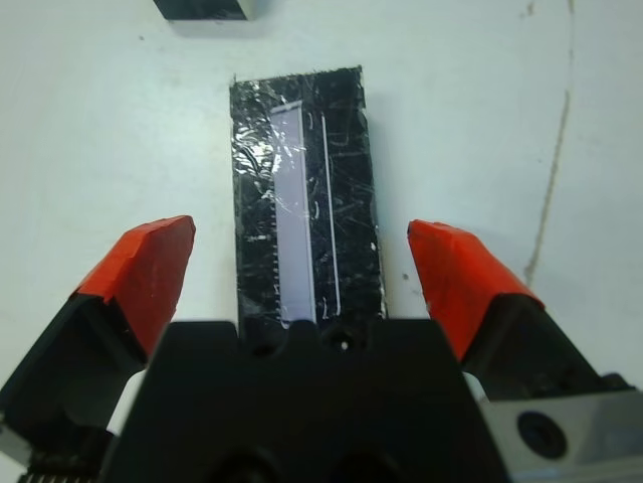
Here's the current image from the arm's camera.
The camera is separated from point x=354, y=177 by 4.5 in.
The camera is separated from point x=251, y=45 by 6.1 in.
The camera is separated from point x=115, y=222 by 5.8 in.
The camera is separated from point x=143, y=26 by 6.3 in.
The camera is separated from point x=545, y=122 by 5.4 in.
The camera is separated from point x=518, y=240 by 5.2 in.
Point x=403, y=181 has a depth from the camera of 5.5 in.
